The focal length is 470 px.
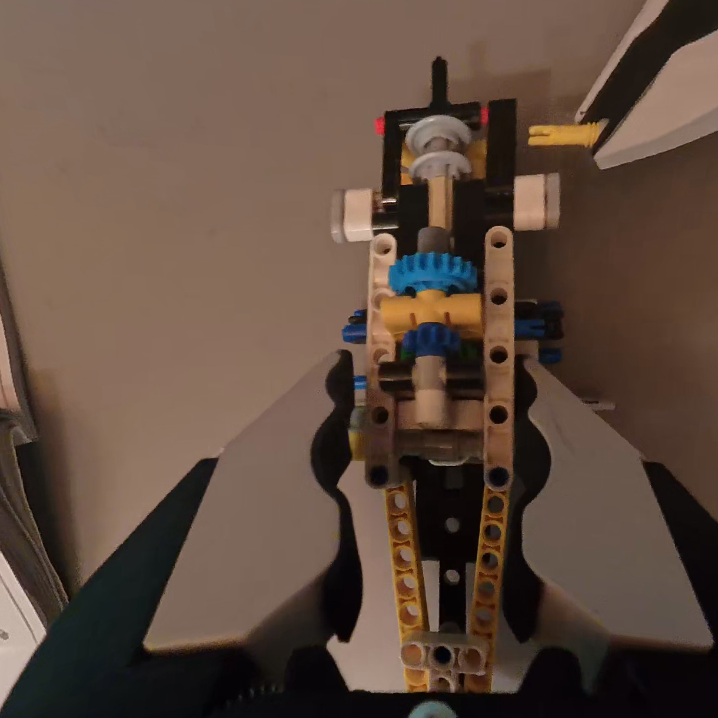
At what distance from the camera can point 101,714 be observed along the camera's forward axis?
0.06 m

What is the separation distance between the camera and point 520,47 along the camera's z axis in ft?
0.56

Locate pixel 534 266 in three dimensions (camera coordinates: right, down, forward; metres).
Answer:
(0.063, -0.032, 0.161)

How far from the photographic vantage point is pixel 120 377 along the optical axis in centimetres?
21.0

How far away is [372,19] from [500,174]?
0.10 metres

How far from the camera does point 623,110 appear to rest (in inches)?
4.98

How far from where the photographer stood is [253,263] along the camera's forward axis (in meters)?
0.20

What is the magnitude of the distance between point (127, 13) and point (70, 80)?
35 millimetres

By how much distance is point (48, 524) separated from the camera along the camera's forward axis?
0.21m

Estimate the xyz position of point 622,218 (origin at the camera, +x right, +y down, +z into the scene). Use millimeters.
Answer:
(91, -47, 153)

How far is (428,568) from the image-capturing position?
15.8 centimetres

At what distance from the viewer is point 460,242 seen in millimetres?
127

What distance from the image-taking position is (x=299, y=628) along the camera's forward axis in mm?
65

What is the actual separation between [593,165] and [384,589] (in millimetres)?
167

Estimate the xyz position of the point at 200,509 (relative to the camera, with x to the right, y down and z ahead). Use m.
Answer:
(-0.026, 0.027, 0.086)
